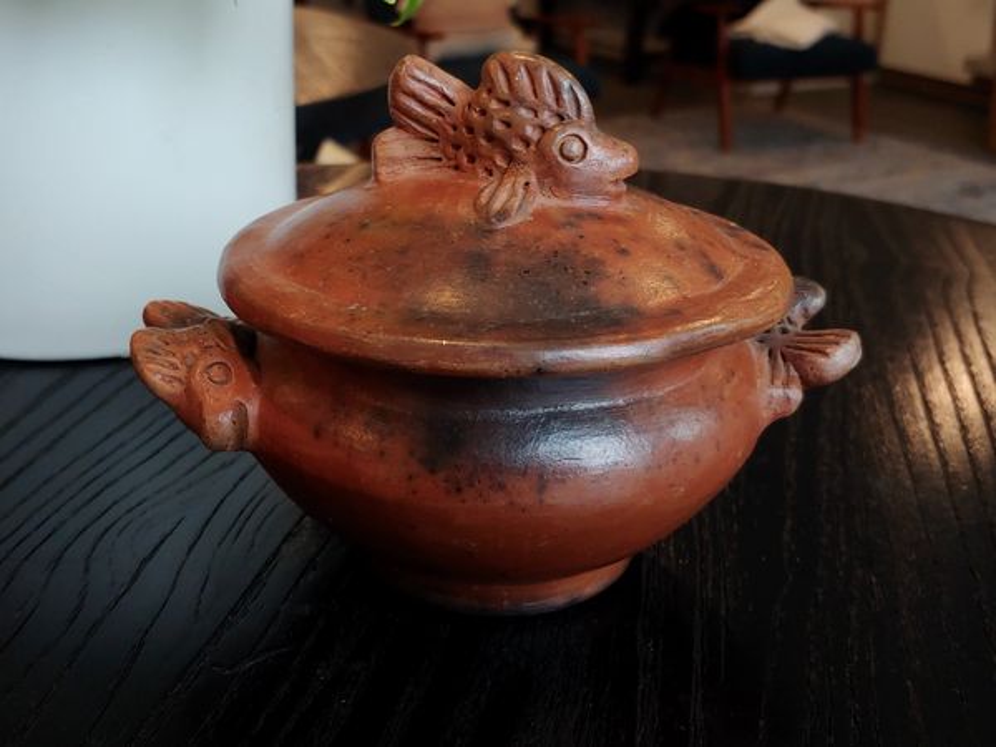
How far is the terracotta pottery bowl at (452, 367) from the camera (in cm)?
46.7
